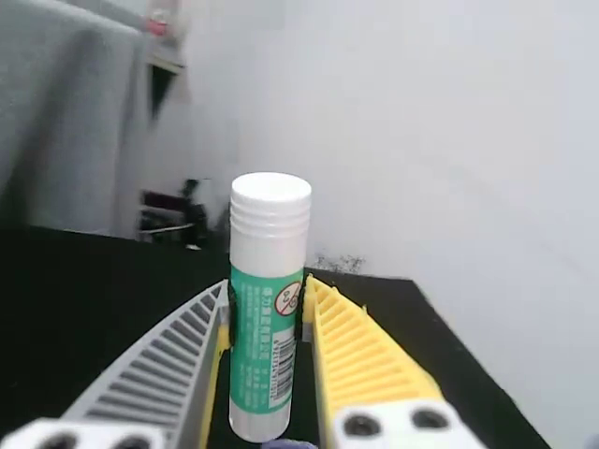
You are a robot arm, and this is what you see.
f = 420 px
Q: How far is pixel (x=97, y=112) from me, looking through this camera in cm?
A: 61.3
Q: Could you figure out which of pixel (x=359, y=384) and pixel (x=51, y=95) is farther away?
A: pixel (x=51, y=95)
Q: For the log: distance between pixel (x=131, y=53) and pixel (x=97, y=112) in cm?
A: 9.9
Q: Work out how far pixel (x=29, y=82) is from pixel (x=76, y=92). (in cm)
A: 5.7
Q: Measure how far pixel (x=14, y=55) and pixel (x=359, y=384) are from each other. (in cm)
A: 60.4
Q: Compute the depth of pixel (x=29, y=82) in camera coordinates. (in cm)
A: 54.3
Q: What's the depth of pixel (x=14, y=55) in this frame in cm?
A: 52.0
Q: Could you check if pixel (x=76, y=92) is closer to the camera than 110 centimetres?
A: yes
